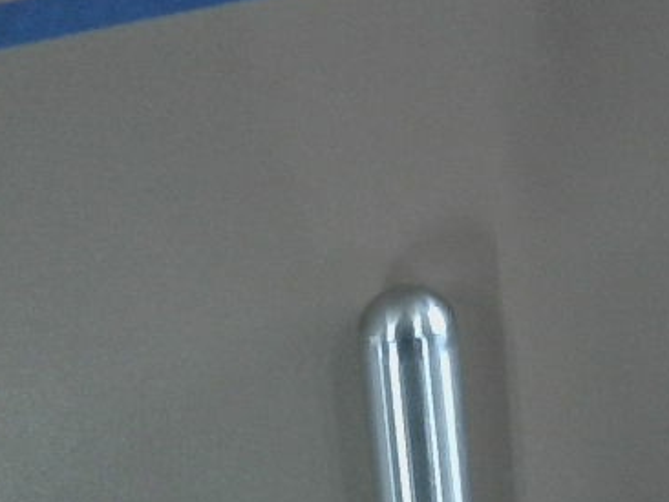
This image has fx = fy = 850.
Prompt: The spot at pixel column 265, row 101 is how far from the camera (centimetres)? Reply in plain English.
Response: That's 20.0cm.

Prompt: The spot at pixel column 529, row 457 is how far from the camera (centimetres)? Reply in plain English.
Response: 22.6cm from the camera.

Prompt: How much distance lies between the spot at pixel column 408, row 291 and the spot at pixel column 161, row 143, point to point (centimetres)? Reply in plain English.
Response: Somewhere around 6.8cm.

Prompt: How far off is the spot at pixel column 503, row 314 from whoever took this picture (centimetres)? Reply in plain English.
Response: The depth is 21.3cm.

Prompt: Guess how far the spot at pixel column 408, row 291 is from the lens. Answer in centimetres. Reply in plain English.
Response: That's 20.4cm.

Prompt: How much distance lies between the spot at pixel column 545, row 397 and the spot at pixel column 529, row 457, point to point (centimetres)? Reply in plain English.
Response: Looks like 1.9cm.

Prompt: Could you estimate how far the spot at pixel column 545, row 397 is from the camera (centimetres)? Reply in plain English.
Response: Around 21.9cm.

